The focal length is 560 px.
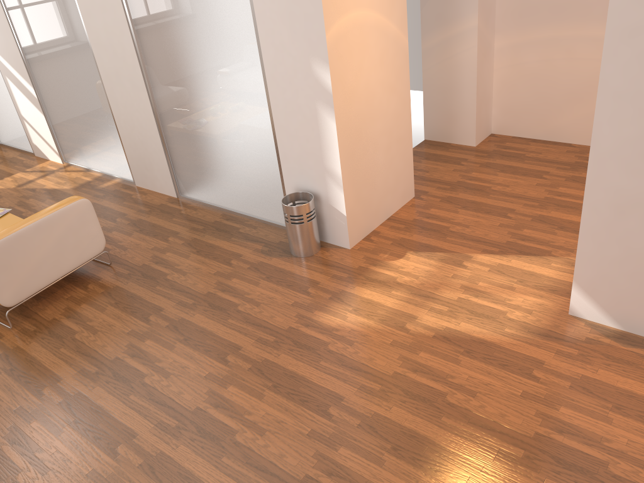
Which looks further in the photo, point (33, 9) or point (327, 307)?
point (33, 9)

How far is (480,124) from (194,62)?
9.70ft

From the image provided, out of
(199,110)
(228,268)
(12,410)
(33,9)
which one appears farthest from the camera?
(33,9)

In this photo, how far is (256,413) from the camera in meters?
3.03

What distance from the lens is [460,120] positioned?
577 cm

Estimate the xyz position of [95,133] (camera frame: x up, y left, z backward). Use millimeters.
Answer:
(1180, 2467, -6068)

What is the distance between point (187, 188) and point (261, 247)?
4.37 feet

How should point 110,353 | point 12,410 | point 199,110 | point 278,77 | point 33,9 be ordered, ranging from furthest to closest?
point 33,9, point 199,110, point 278,77, point 110,353, point 12,410

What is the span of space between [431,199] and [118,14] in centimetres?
314

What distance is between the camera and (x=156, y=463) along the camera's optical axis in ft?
9.29

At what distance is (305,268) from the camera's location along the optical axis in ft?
13.8

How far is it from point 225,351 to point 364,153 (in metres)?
1.79

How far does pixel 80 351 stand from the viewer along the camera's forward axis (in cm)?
368

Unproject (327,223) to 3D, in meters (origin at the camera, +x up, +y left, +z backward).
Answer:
(0.14, -0.05, -4.39)

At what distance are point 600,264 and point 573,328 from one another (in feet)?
1.40

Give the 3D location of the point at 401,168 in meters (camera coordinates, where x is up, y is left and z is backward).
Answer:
(0.61, -0.67, -4.71)

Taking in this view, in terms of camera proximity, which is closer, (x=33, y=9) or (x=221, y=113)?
(x=221, y=113)

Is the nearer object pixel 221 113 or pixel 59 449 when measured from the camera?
pixel 59 449

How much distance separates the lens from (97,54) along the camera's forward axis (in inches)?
208

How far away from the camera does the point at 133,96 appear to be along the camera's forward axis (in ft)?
17.2

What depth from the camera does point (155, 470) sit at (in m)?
2.79

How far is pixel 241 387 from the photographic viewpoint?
3.22 m

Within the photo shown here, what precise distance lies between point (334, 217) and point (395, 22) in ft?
4.97
